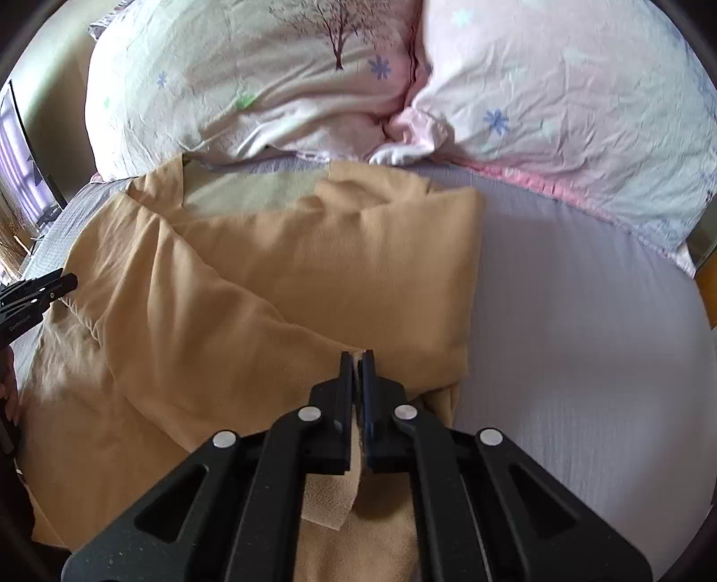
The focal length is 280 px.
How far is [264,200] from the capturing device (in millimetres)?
214

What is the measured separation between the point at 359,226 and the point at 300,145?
113mm

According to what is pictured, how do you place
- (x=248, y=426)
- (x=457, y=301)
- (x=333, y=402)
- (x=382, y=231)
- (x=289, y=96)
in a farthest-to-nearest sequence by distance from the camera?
(x=289, y=96)
(x=382, y=231)
(x=457, y=301)
(x=248, y=426)
(x=333, y=402)

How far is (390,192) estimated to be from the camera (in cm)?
20.1

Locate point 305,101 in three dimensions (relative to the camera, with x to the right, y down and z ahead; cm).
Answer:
(-4.4, -16.4, 19.3)

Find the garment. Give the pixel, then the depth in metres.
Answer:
(268,291), 0.154 metres

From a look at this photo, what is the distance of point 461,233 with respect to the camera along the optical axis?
0.500ft

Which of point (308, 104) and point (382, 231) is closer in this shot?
point (382, 231)

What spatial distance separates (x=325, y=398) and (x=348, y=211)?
0.436ft

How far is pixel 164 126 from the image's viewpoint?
195mm

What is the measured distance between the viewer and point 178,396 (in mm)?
115

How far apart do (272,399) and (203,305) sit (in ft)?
0.21

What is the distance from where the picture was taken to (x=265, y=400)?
0.372 ft

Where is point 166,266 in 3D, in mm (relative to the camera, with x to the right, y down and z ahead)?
(-126, -17, 152)

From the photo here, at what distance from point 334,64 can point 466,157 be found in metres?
0.14

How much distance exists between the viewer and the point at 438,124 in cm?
19.7

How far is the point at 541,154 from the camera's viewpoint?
0.577 feet

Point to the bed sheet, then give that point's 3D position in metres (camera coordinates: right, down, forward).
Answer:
[583,335], at (0.151, 0.029, 0.135)

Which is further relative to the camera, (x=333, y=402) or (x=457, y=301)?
(x=457, y=301)
